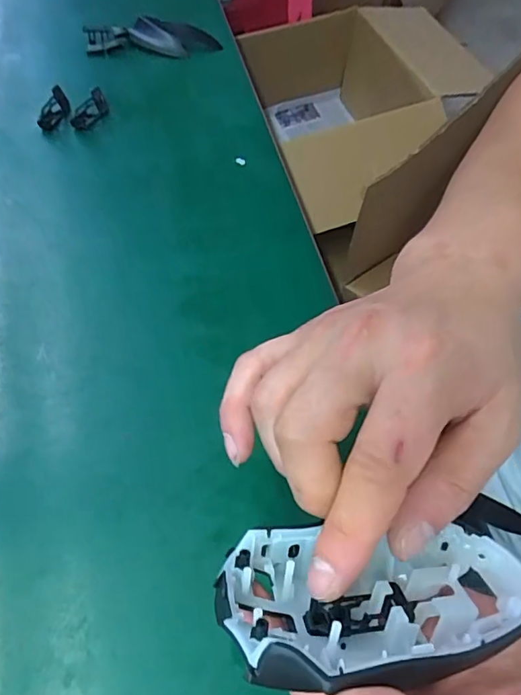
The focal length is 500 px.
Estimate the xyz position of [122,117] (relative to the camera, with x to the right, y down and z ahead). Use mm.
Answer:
(-126, -203, 474)

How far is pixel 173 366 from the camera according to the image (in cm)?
34.3

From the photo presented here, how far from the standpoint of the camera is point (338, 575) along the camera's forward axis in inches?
6.70

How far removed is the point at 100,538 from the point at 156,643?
0.066m

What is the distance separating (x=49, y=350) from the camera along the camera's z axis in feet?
1.104

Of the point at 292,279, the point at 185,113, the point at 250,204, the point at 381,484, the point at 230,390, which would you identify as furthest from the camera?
the point at 185,113

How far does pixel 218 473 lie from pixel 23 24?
52.2 cm

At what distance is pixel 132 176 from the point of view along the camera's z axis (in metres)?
0.443

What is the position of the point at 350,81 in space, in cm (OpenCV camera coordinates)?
(20.7, -61.6, 129.4)

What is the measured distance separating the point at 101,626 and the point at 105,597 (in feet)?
0.048

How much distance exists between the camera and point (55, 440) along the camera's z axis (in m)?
0.303

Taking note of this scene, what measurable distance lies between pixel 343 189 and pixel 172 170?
0.627 metres

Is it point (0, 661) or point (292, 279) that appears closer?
point (0, 661)

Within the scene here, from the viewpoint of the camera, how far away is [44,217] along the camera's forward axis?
0.405m

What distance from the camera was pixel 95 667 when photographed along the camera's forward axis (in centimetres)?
23.2

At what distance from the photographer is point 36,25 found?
0.551 m

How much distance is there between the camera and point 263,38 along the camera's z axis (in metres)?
1.130

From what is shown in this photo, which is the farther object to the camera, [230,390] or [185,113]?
[185,113]

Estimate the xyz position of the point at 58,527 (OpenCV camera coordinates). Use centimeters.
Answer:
(-11.6, 10.4, 27.1)

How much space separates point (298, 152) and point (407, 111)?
0.206 meters

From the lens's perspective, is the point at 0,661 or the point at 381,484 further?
the point at 0,661

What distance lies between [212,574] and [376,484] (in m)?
0.140

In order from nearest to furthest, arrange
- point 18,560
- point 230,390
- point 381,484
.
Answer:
point 381,484, point 230,390, point 18,560
